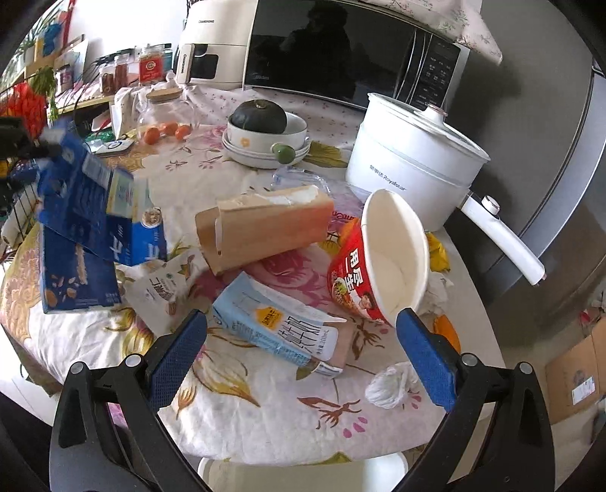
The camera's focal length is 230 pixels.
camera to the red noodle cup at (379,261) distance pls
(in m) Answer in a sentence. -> The red noodle cup at (379,261) is at a depth of 0.181 metres.
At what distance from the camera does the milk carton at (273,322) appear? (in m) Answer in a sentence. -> From the lens, the milk carton at (273,322) is about 0.184 metres away.
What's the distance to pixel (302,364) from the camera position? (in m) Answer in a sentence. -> From the viewpoint of this photo, pixel (302,364) is 0.170 metres away.
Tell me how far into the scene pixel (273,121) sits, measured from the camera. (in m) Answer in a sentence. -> Pixel (273,121) is at a depth of 0.364 metres.
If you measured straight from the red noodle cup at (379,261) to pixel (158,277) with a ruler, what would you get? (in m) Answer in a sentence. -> Going straight from the red noodle cup at (379,261) to pixel (158,277) covers 0.211 metres.
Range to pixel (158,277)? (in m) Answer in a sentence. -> Seen from the camera, pixel (158,277) lies at a depth of 0.204 metres.
